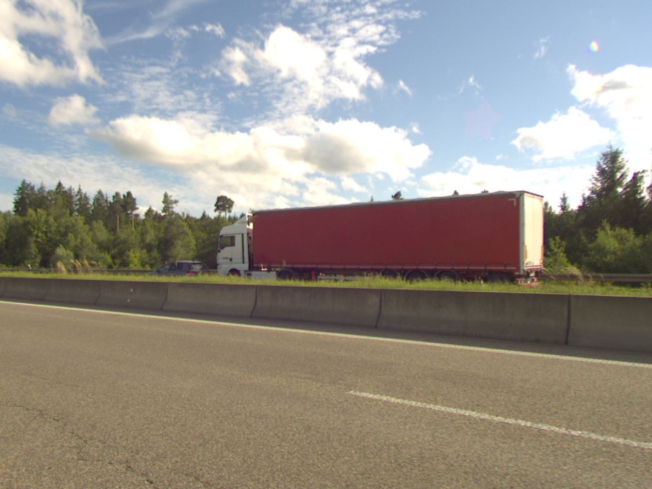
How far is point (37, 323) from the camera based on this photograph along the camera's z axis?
1242 centimetres

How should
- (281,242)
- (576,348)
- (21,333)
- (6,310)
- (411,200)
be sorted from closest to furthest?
(576,348) < (21,333) < (6,310) < (411,200) < (281,242)

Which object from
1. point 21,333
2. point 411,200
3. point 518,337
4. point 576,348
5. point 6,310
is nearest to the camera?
point 576,348

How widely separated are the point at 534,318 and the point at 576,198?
466 inches

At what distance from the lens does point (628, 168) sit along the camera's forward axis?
7368 centimetres

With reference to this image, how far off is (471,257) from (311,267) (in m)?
7.83

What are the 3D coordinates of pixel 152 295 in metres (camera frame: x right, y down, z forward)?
(-5.15, 1.47, 15.79)

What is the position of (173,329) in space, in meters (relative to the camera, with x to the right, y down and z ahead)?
(-3.23, 1.75, 11.28)

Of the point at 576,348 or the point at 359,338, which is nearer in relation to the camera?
the point at 576,348

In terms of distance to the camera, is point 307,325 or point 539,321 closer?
point 539,321

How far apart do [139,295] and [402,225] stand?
39.3ft

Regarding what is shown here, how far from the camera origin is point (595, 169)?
75.1 m

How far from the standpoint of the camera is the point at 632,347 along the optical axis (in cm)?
881

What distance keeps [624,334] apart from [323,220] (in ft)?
59.1

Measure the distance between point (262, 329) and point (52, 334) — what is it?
4.28 m

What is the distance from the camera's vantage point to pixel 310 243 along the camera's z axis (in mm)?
26528

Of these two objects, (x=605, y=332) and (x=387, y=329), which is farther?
(x=387, y=329)

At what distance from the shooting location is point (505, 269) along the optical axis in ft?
70.3

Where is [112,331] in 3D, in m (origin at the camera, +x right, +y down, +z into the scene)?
(-4.50, 1.77, 11.08)

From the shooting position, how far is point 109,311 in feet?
51.0

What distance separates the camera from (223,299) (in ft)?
46.2

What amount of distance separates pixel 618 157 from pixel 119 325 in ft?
251

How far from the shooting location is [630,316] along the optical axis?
898 cm
